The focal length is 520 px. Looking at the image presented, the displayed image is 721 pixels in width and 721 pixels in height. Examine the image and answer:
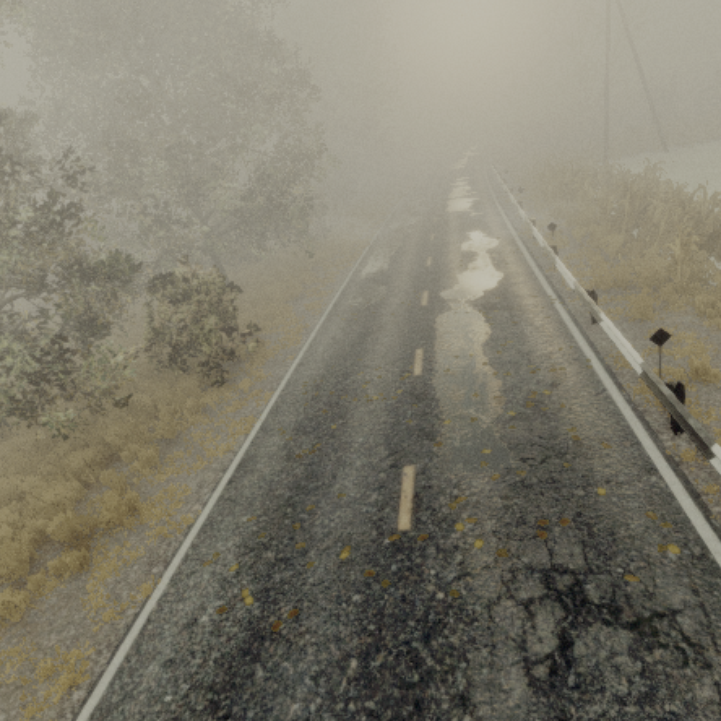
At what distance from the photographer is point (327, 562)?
22.9 ft

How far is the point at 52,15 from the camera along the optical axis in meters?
19.2

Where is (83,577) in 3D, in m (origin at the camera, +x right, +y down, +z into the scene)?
(-4.59, 3.60, 8.34)

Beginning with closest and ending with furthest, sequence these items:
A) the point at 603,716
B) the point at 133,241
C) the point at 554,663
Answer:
the point at 603,716 < the point at 554,663 < the point at 133,241

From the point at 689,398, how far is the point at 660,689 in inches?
221

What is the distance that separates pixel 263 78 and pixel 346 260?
891 centimetres

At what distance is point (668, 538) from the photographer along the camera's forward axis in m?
6.23

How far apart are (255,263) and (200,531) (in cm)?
2485

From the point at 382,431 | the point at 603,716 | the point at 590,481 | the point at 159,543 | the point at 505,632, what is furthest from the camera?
the point at 382,431

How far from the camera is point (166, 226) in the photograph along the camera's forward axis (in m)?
21.5

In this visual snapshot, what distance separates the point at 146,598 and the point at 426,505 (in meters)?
4.33

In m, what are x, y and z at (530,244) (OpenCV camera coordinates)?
(6.78, -4.61, 21.27)

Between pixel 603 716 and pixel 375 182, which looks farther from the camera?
pixel 375 182

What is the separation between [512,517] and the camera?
702 cm

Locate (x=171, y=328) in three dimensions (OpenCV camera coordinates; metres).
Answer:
(-5.80, -0.94, 15.77)

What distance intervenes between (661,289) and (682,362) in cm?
355

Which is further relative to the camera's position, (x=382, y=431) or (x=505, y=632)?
(x=382, y=431)

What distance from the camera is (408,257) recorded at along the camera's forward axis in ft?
76.8

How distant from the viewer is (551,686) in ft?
15.9

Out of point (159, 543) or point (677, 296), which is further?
point (677, 296)

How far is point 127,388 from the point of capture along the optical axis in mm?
16096
